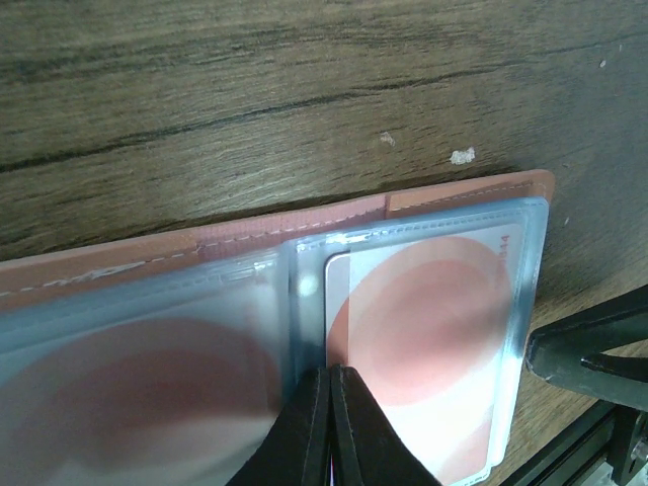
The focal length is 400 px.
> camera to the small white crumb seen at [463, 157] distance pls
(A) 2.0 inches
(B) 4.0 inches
(B) 4.0 inches
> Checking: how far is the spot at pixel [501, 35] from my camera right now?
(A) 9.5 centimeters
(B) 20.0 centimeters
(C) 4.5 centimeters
(A) 9.5 centimeters
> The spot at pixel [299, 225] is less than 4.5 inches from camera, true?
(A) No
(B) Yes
(B) Yes
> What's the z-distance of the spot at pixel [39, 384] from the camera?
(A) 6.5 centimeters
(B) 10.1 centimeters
(A) 6.5 centimeters
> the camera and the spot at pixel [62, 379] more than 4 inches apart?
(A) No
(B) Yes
(A) No
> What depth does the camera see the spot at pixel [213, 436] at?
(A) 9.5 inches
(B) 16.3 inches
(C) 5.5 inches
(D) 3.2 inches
(D) 3.2 inches
